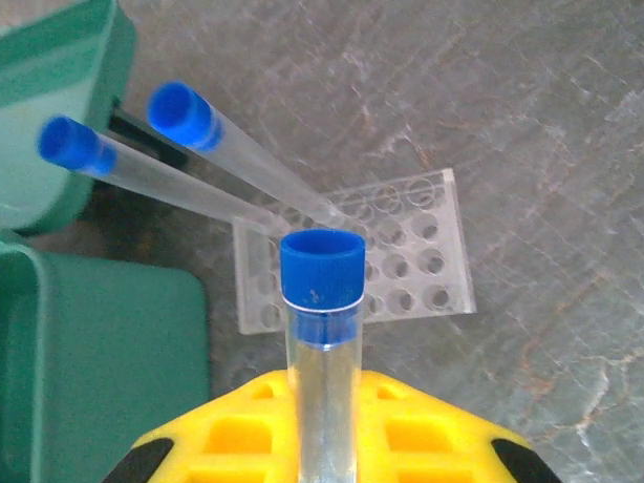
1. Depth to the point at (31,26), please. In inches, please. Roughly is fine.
11 in
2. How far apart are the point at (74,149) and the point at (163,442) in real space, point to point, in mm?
102 mm
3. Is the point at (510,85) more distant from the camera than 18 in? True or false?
false
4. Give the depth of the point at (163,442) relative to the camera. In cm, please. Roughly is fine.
6 cm
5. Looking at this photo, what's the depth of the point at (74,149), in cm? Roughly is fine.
13 cm
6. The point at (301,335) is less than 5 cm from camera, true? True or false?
false
